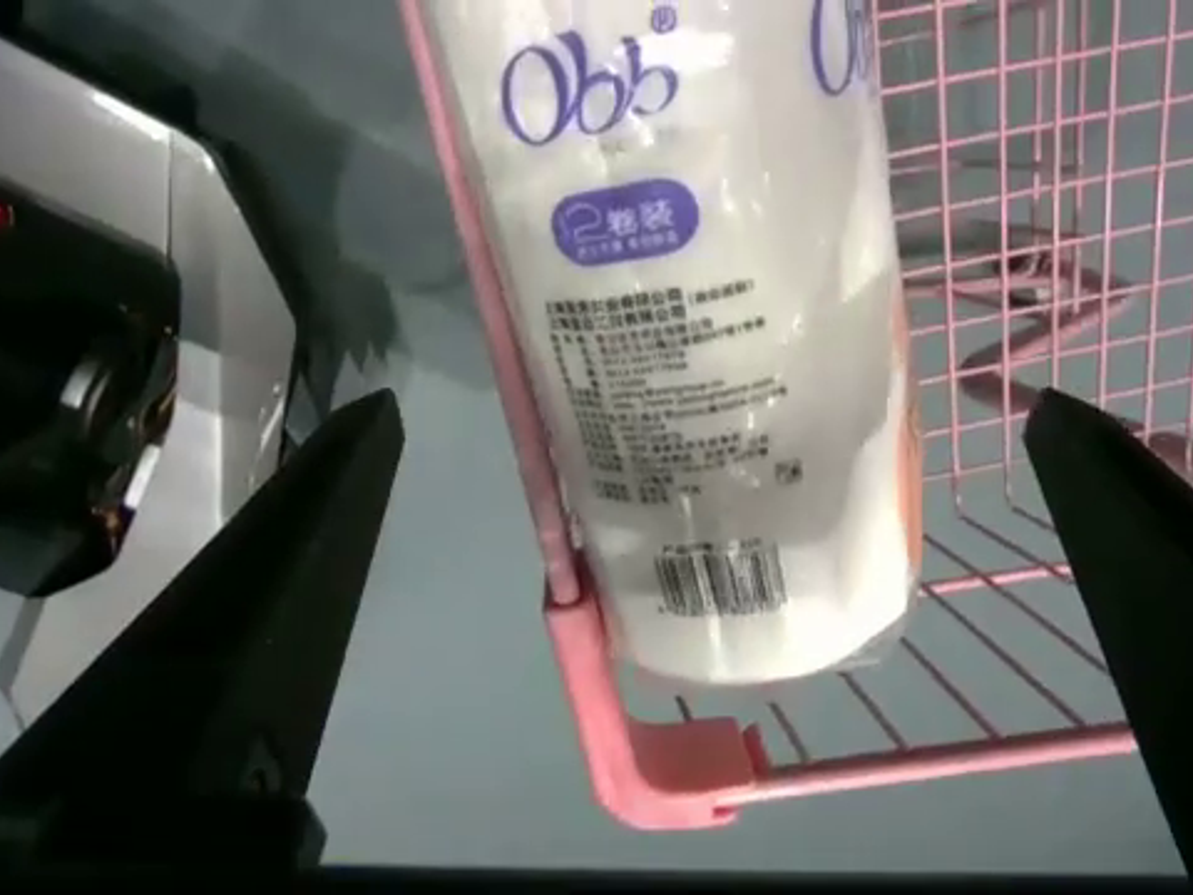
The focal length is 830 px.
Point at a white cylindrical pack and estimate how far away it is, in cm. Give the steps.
Pixel: (699, 374)
Edges: (522, 354), (902, 291)
Size in the image = √((902 − 522)² + (354 − 291)²) = 385 px
Physical size ≈ 7.9 cm
Distance = focal length × physical size / size in the image = 830 × 7.9 / 385 = 17.0 cm
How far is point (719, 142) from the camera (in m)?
0.139
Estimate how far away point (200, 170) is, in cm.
59.3
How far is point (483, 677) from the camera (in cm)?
106.7
